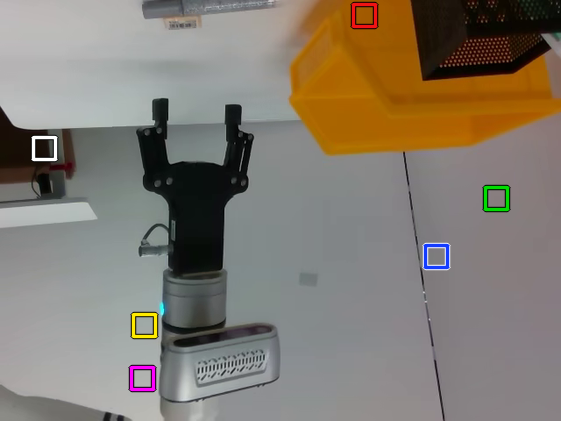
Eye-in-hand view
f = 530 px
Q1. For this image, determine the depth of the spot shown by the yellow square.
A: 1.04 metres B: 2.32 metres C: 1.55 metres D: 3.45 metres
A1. B

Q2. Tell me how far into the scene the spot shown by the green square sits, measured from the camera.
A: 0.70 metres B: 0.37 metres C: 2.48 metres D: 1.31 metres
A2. A

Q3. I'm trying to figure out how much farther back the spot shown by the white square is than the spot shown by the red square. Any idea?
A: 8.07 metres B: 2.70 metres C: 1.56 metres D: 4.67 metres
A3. C

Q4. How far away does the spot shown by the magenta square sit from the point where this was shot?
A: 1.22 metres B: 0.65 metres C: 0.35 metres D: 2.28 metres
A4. D

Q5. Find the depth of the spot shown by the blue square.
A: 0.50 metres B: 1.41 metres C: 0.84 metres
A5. C

